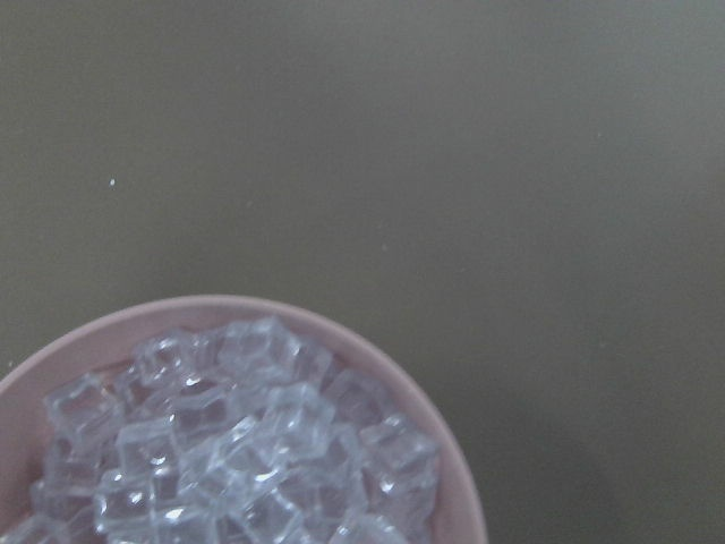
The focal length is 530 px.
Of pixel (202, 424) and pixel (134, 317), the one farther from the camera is pixel (202, 424).
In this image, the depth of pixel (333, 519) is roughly 22.2 centimetres.
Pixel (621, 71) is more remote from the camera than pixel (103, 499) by 13.4 centimetres.
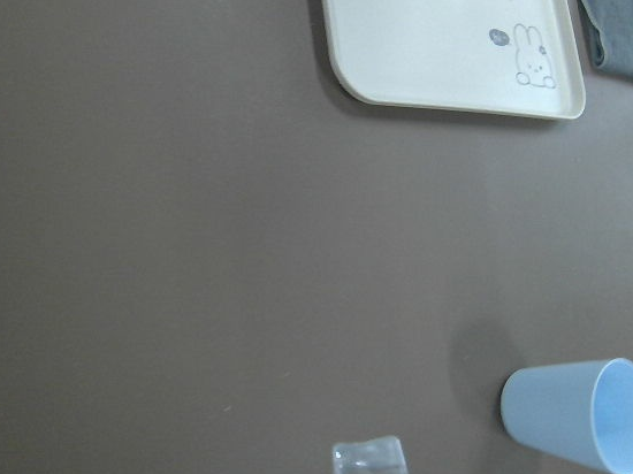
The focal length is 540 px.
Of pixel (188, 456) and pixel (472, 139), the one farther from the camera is pixel (472, 139).
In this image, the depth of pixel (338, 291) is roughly 36.1 centimetres.
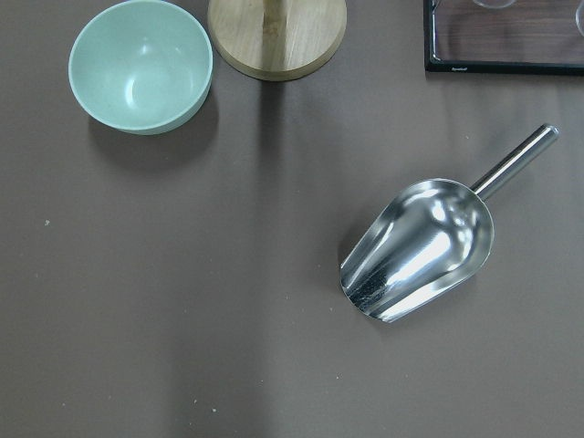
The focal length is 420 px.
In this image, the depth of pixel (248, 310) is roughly 40.9 centimetres.
